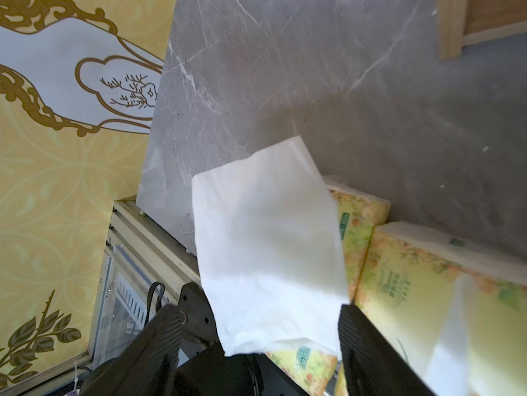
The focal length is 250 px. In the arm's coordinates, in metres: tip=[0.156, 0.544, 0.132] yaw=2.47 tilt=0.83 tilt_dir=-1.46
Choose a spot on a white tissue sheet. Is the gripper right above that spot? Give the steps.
White tissue sheet: at (274, 286)
Going straight down, the gripper lands at: (309, 285)
Error right in the image: about -0.020 m
Error up in the image: about -0.003 m
Image right, in the arm's axes = (cos(yaw), sin(yaw)) = (cos(2.47), sin(2.47)) = (-0.783, 0.622)
Image up, in the arm's axes = (-sin(yaw), cos(yaw)) = (-0.622, -0.783)
Move = error right * image right + error up * image up = -0.020 * (-0.783, 0.622) + (-0.003) * (-0.622, -0.783) = (0.018, -0.010) m
Goal = tip + move = (0.156, 0.544) + (0.018, -0.010) = (0.174, 0.534) m
Distance to move = sqrt(0.018^2 + (-0.010)^2) = 0.021 m
Lined up (within 0.02 m)? 0.021 >= 0.02, so no
